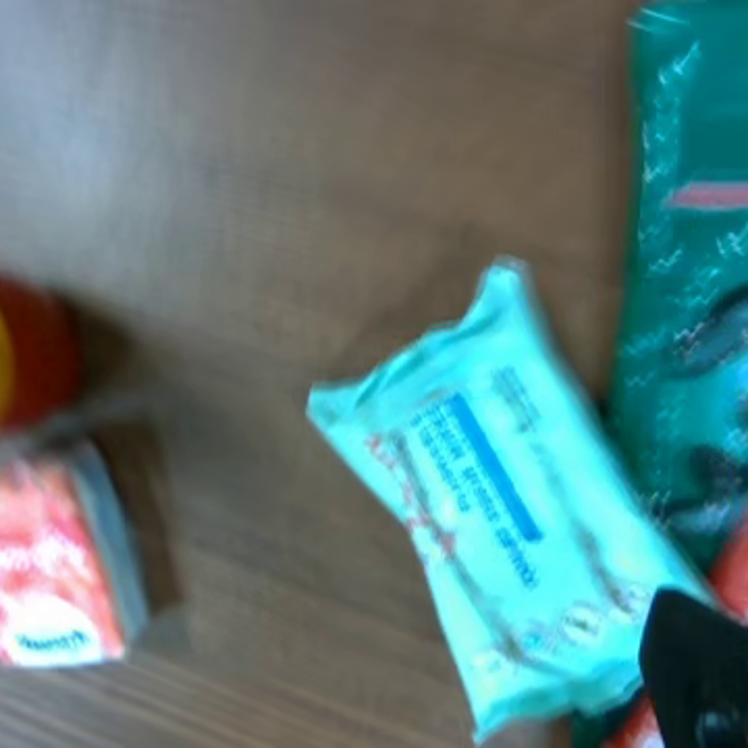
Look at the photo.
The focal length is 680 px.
**Question:** If someone wants the gripper to back off from the light-blue packet at pixel (514, 518), which way, right or left, should they move it in the camera's view?
**Answer:** left

**Question:** I want to add a text label beside the light-blue packet at pixel (514, 518) on its side facing the gripper. Should it go to the right or left of the light-blue packet at pixel (514, 518)?
**Answer:** left

